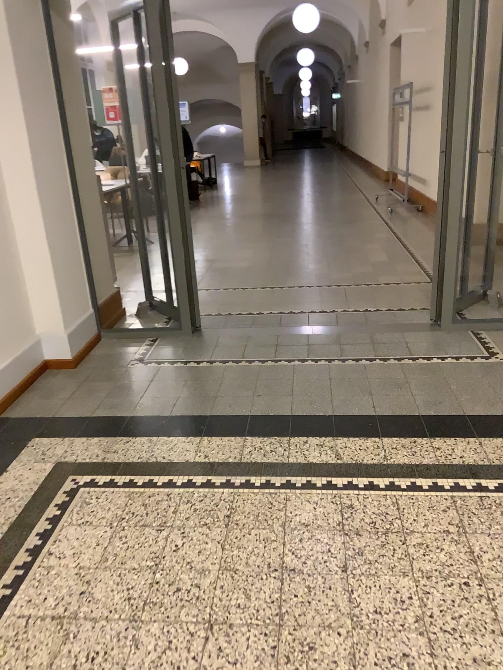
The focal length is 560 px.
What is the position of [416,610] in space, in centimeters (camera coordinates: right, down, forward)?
(47, 80, 158)

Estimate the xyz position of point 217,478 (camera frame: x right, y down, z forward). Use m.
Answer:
(-0.13, 0.61, 2.23)

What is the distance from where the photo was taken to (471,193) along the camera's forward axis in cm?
373

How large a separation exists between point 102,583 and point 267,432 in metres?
1.02

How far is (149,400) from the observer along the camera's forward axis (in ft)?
9.57

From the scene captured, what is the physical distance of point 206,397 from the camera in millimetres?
2902

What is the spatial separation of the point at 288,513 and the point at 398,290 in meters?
2.81

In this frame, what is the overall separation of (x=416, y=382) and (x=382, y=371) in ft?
0.70

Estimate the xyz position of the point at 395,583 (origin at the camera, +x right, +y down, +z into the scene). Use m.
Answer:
(0.44, 0.77, 1.67)

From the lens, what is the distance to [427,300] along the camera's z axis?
413 cm

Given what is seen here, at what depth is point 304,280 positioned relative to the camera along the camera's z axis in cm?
482

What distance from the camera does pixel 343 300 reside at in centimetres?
430

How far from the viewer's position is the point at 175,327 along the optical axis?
3902mm

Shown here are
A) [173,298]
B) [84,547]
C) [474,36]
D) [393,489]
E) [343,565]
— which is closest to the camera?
[343,565]

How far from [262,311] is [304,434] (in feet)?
5.87

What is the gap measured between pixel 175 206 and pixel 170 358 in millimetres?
995

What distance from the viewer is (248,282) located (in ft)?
15.9

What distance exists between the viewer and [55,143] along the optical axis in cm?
327

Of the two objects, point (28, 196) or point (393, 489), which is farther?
point (28, 196)

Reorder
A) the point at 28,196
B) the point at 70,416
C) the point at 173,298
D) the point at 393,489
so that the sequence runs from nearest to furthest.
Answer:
the point at 393,489, the point at 70,416, the point at 28,196, the point at 173,298

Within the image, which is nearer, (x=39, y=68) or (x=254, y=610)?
(x=254, y=610)

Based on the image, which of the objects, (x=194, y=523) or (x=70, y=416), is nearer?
(x=194, y=523)

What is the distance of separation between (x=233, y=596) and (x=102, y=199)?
3.19 meters
